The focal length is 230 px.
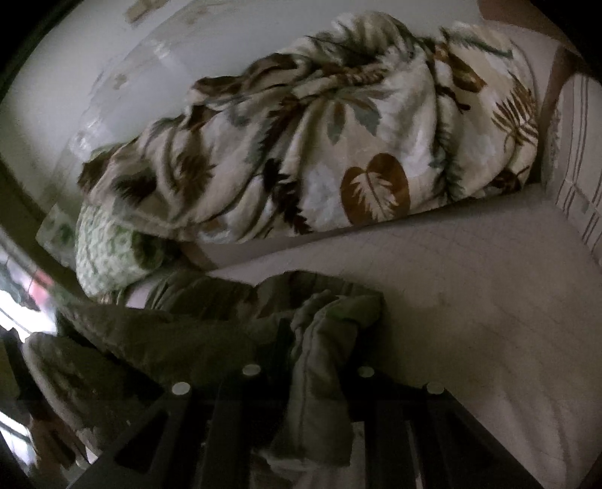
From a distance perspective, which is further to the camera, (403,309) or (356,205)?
(356,205)

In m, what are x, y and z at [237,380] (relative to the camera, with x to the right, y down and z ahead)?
(-0.024, 0.042, 0.075)

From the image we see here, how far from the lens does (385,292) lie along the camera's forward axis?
31.3 centimetres

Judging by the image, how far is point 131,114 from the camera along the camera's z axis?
420 mm

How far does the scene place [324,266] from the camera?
38.7cm

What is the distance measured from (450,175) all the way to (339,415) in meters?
0.331

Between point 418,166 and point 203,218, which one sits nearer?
point 418,166

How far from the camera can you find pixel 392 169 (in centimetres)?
29.8

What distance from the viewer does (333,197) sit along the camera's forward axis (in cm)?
34.6

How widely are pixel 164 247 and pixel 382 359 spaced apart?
1.558 feet

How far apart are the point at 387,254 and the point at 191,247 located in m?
0.407

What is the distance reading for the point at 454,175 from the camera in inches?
10.45

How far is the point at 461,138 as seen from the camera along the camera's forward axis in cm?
25.3

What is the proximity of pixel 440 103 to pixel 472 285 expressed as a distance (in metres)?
0.274

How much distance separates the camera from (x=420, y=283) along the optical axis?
0.298 meters

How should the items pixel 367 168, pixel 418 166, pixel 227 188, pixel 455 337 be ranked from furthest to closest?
pixel 227 188
pixel 367 168
pixel 418 166
pixel 455 337

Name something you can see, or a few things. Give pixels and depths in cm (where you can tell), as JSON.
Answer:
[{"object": "striped cushion", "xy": [576, 151]}, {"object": "leaf-patterned blanket", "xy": [320, 151], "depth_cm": 31.9}, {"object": "sheet", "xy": [470, 301], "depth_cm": 25.0}]

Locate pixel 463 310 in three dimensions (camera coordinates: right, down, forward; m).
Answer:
(0.208, 0.061, 0.250)
